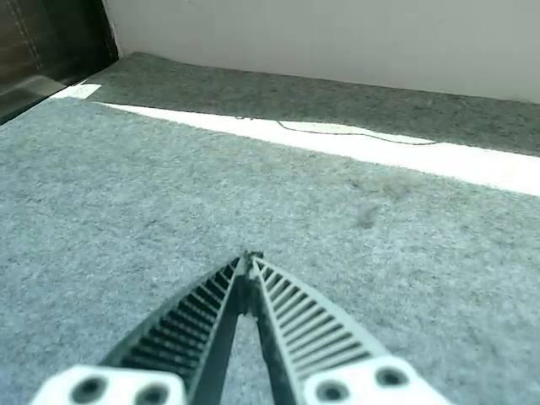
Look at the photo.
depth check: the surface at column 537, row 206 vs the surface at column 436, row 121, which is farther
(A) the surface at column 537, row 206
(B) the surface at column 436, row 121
(B)
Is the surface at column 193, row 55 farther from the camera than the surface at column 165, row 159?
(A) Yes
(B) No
(A)
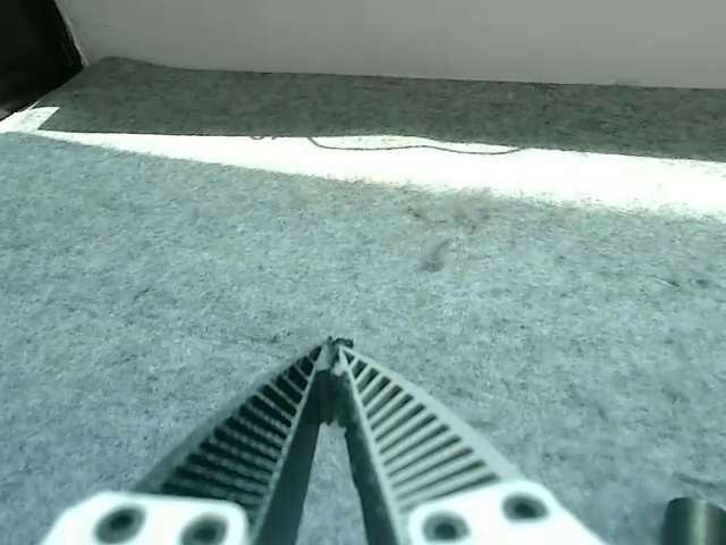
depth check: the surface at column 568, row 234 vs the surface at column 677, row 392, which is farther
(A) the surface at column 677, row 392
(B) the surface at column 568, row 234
(B)
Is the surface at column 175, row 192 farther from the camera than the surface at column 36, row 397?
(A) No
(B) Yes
(B)
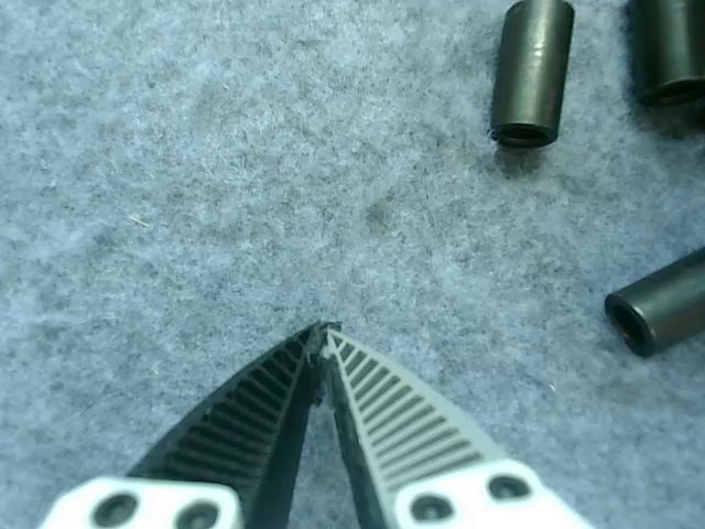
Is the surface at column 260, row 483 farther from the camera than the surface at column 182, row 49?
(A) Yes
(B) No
(B)
